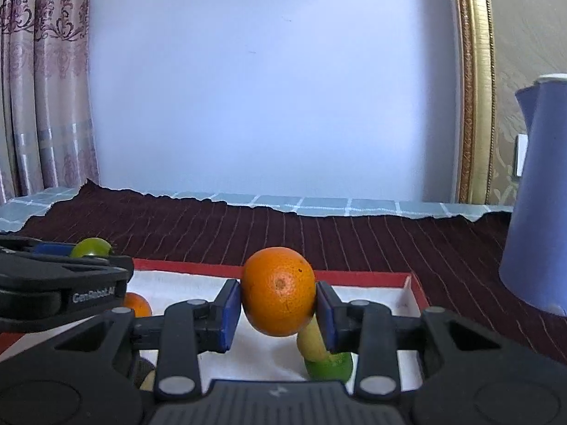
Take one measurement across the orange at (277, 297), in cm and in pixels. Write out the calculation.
True span ≈ 3.7 cm
Edges: (277, 247), (277, 336)
Span in the image = 336 - 247 = 89 px
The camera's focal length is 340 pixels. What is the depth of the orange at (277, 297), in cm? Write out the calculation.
Depth = focal length × true span / span in the image = 340 × 3.7 / 89 = 14.1 cm
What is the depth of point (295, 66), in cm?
84.0
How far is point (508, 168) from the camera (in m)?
0.62
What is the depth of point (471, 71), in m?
0.59
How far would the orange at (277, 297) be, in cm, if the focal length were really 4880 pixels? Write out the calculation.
Depth = focal length × true span / span in the image = 4880 × 3.7 / 89 = 202.9 cm
